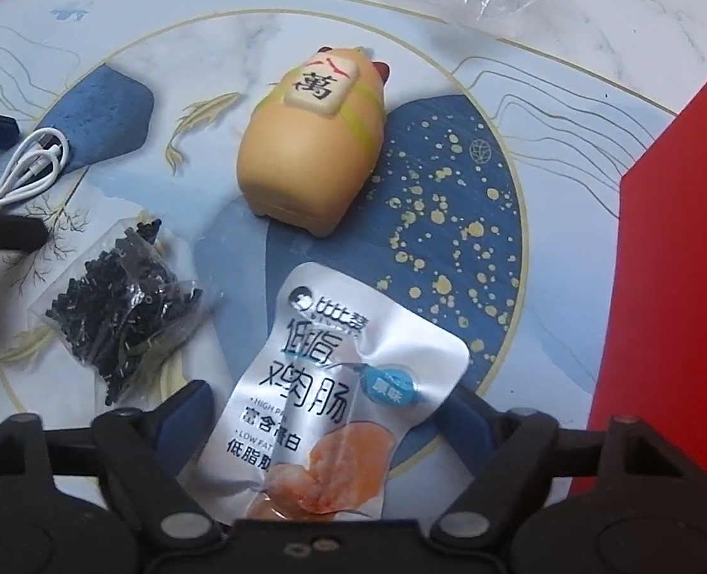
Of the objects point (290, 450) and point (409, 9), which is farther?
point (409, 9)

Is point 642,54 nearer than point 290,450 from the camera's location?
No

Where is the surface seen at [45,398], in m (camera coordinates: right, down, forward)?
(-0.116, 0.043, 0.144)

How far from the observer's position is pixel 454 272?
17.0 cm

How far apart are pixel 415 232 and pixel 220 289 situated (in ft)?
0.247

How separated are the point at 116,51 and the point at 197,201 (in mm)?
114

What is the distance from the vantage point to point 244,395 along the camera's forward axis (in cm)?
14.8

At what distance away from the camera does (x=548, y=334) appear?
0.541ft

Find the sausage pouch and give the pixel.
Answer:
(330, 405)

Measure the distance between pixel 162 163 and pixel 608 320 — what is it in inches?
7.66

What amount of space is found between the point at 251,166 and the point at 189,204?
0.150ft

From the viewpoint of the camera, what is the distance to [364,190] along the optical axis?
0.179 m

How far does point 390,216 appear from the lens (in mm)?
176

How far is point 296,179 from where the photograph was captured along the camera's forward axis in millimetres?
139

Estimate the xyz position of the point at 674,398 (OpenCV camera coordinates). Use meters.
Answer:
(0.094, 0.033, 0.110)

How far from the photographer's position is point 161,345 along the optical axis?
0.148m

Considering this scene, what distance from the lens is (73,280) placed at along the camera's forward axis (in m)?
0.143
